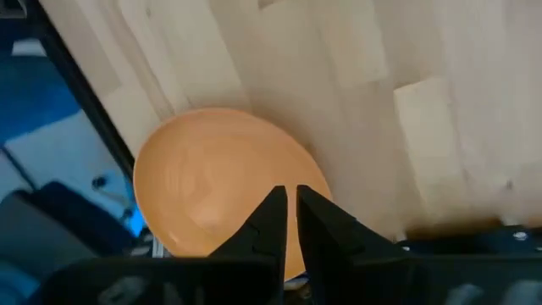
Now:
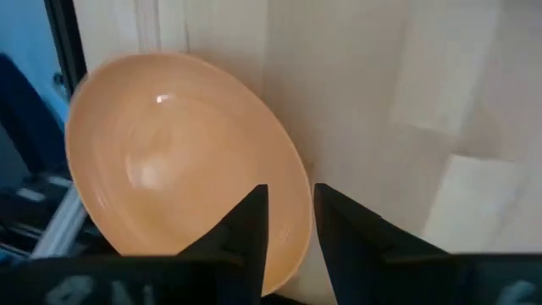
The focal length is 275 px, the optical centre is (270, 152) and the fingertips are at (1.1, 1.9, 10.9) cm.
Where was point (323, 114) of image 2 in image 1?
[302, 107]
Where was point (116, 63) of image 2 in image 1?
[154, 138]
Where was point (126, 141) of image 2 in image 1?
[178, 195]
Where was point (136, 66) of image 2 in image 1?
[166, 133]
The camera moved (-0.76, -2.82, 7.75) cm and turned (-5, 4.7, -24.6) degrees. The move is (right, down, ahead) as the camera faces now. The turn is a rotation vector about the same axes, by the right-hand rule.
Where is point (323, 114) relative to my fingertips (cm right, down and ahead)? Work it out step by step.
Same point in image 1: (302, 107)
Lens distortion: small
With the camera's turn undone = (302, 107) rotated by (5, -4.7, 24.6) degrees = (301, 96)
Shift in x = 301 − 323 = -22 px
Pixels from centre = 301 − 270 = 31 px
Depth = (focal length × move right − pixels from centre × move ahead) / shift = (275 × (-0.76) − 31 × 7.75) / (-22) = (-209 − 240.25) / (-22) = -449.25 / (-22) = 20.4 cm
Right of the camera = (x − centre x) × depth / focal length = (323 − 270) × 20.4 / 275 = 3.9 cm
Down from the camera = (y − centre y) × depth / focal length = (114 − 152) × 20.4 / 275 = -2.8 cm
Offset = (right, down, depth) − fingertips = (3.9, -2.8, 20.4) − (1.1, 1.9, 10.9) = (2.8, -4.7, 9.5) cm
Between the fingers? no
